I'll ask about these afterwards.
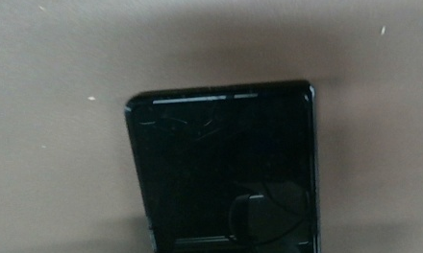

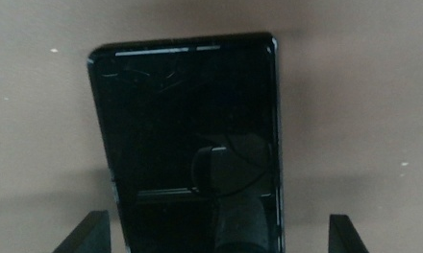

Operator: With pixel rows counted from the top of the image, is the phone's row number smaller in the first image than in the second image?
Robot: no
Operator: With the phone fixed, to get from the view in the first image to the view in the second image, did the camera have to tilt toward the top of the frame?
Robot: no
